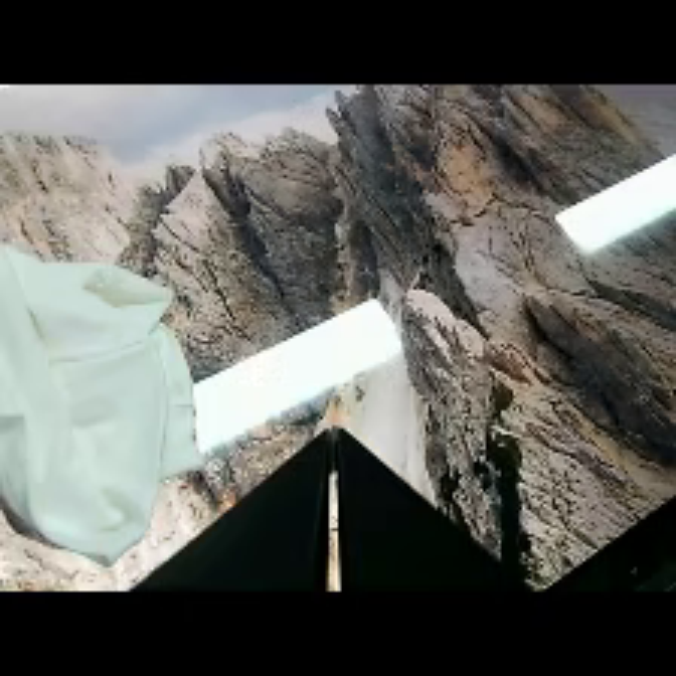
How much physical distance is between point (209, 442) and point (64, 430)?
115 mm

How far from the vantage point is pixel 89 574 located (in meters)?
0.547

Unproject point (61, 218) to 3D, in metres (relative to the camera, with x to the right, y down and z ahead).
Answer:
(-0.238, -0.123, 0.680)

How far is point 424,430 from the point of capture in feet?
2.059

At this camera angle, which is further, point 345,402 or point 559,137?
point 559,137

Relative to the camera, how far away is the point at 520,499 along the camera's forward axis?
604 mm

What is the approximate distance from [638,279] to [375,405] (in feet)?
1.005

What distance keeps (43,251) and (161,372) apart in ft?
0.539

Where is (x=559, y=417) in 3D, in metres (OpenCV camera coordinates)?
(0.216, 0.060, 0.642)

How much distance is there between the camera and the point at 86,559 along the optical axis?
1.807ft

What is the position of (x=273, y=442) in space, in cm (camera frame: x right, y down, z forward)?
(-3.6, 7.8, 61.2)

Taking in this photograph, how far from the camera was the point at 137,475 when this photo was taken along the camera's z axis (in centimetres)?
57.6

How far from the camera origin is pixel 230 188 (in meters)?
0.718

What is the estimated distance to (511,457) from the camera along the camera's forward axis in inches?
24.46

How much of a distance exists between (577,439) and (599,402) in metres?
0.044

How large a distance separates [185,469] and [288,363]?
0.129 metres

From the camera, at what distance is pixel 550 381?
658 mm

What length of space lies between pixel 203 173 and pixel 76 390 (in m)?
0.260

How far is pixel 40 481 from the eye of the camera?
54.2cm
